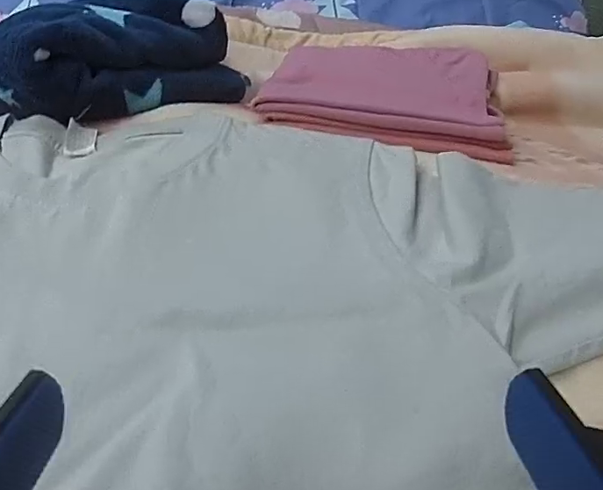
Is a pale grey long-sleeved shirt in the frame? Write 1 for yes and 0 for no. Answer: 1
